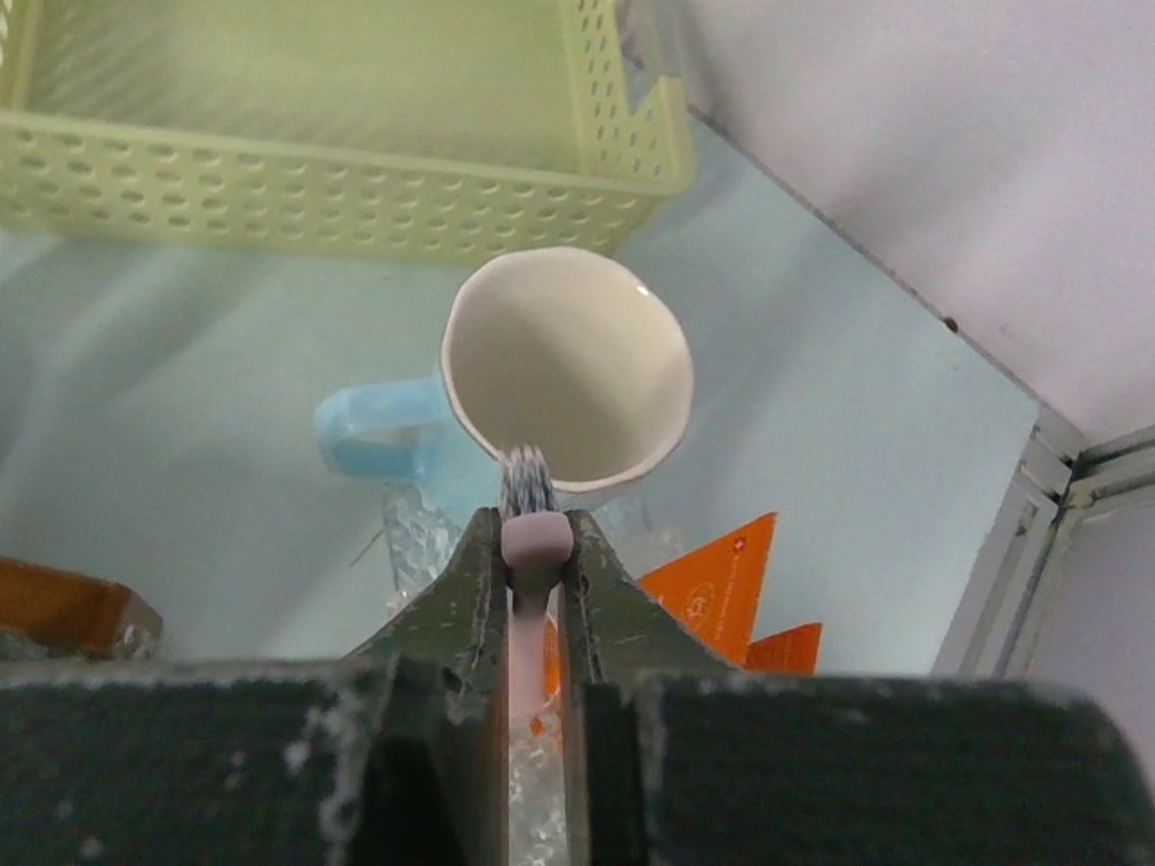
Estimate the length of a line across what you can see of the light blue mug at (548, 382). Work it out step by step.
Real size ~ 10.8 cm
Edges: (422, 490), (652, 295)
Size in pixels = sqrt((652 - 422)**2 + (490 - 295)**2) = 302 px
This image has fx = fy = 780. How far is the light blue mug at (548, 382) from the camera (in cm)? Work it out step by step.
Distance from the camera = focal length * real size / size in pixels = 780 * 10.8 / 302 = 27.9 cm
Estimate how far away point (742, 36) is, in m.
0.429
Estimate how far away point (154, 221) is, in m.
0.313
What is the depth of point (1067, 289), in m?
0.423
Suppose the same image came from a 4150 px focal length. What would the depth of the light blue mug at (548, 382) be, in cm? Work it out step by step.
Distance from the camera = focal length * real size / size in pixels = 4150 * 10.8 / 302 = 148.4 cm
